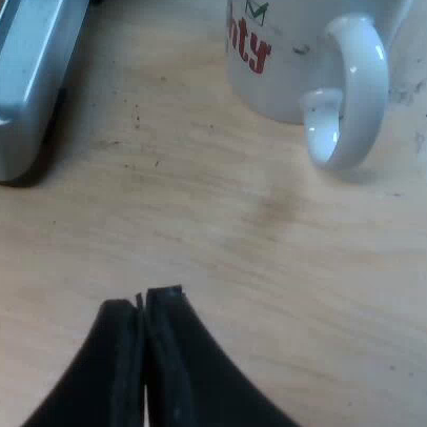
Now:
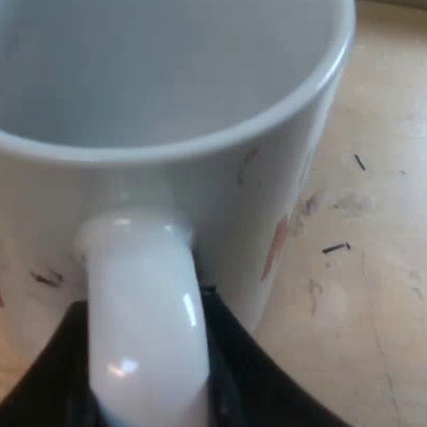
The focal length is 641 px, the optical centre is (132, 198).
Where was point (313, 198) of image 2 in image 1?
[422, 82]
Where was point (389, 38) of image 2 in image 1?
out of view
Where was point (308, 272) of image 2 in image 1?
[415, 129]
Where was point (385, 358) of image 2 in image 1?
out of view
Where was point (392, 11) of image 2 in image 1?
out of view
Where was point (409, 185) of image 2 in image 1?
out of view
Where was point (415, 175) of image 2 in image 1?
out of view
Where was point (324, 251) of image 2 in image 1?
out of view
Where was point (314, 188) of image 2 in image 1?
[424, 76]
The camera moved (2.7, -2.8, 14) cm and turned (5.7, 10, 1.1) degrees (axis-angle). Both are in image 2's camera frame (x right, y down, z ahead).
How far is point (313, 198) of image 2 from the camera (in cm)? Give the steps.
Match in image 1: (422, 82)
Lens distortion: small
With the camera's turn undone = (422, 82) rotated by (-5.7, -10, -1.1) degrees = (292, 148)
Disparity in y = 148 − 198 = -50 px
Pixels from centre = 148 − 198 = -50 px
Depth = (focal length × move down − pixels from centre × move ahead) ÷ disparity = (641 × (-2.8) − (-50) × 14) ÷ (-50) = (-1794.8 − (-700)) ÷ (-50) = -1094.8 ÷ (-50) = 21.9 cm
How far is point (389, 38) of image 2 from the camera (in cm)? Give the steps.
Match in image 1: out of view, so can't triangulate
Depth ≈ 26.4 cm
